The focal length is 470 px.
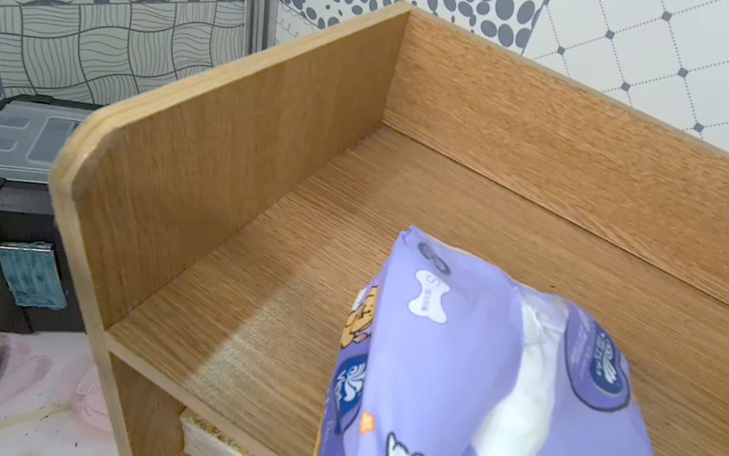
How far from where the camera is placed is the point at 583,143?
306mm

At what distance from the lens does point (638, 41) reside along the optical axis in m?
0.41

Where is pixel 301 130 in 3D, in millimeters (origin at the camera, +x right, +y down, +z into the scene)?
(-33, -48, 264)

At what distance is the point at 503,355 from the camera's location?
0.438 feet

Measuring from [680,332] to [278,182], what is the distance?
0.25 metres

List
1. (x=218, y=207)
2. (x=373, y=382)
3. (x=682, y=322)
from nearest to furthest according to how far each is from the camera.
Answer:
1. (x=373, y=382)
2. (x=218, y=207)
3. (x=682, y=322)

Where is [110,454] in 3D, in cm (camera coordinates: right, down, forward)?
(-25.2, 21.0, 45.6)

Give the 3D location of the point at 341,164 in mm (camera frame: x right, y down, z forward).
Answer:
(-14, -38, 318)

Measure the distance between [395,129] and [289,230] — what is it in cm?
14.4

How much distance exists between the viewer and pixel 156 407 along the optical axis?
0.25 meters

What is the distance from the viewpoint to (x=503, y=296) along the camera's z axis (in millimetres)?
154

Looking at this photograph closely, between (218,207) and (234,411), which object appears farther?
(218,207)

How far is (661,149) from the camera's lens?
0.29 m

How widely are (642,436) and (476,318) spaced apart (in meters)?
0.06

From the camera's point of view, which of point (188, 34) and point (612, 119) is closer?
point (612, 119)

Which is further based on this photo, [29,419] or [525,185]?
[29,419]

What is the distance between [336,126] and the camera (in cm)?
30.1

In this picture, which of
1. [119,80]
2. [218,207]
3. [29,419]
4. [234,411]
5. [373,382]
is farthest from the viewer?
[119,80]

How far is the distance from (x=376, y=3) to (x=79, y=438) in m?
0.56

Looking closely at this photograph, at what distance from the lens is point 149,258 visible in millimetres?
195

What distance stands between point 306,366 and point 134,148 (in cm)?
10.1

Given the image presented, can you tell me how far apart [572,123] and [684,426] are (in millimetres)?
177

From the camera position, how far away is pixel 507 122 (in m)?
0.33
